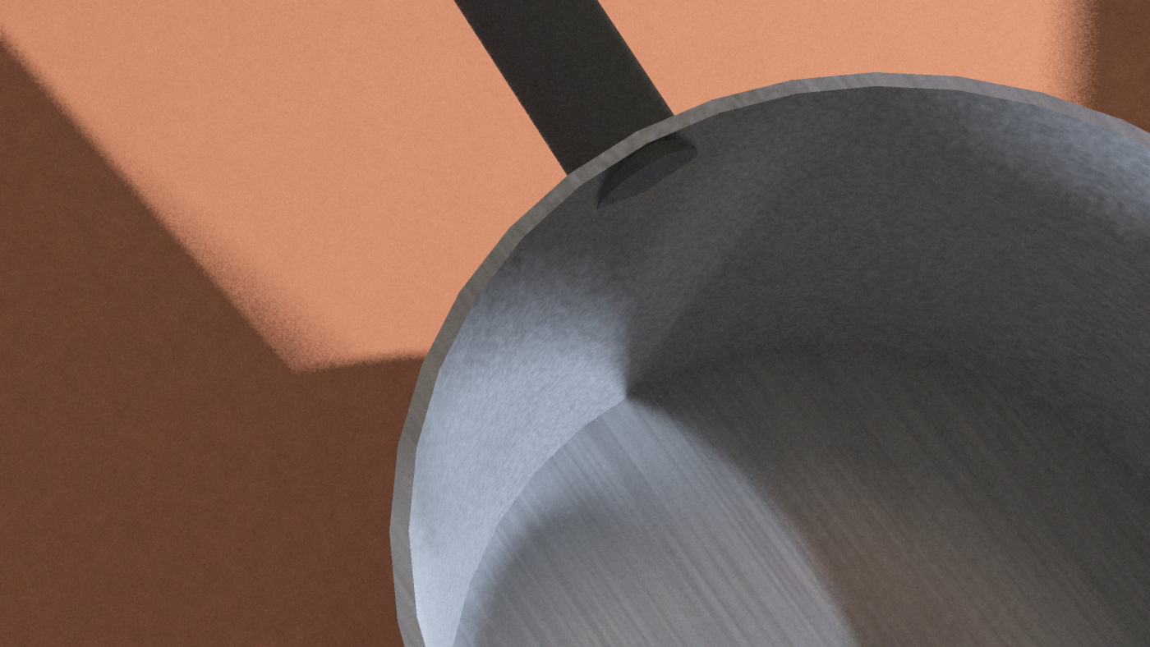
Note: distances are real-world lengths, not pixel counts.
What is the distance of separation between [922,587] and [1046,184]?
0.088 m

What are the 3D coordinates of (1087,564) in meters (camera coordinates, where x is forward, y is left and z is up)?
(0.416, -0.104, -0.049)

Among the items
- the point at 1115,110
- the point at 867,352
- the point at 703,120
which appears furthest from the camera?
the point at 1115,110

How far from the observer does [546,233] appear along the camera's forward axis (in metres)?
0.352

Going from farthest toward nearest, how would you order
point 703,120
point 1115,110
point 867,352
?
1. point 1115,110
2. point 867,352
3. point 703,120

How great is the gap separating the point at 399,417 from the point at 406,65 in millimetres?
91

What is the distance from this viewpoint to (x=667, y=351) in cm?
42.5

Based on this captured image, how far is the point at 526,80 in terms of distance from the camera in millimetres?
363

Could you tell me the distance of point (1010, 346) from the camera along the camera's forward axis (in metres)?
0.424

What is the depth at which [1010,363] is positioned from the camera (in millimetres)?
429

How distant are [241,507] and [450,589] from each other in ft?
0.192

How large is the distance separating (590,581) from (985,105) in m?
0.124

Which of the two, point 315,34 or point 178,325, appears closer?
point 178,325

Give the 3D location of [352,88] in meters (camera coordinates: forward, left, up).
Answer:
(0.474, 0.051, 0.054)

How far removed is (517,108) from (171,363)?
99 millimetres

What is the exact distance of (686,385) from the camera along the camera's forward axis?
0.434m

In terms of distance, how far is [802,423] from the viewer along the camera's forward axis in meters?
0.430

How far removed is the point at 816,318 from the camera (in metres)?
0.430

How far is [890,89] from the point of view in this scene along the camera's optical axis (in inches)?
14.24

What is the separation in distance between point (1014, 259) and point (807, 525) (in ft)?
0.226

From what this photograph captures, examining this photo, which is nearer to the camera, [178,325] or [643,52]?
[178,325]

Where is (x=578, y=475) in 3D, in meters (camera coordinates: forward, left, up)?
(0.424, -0.001, -0.031)
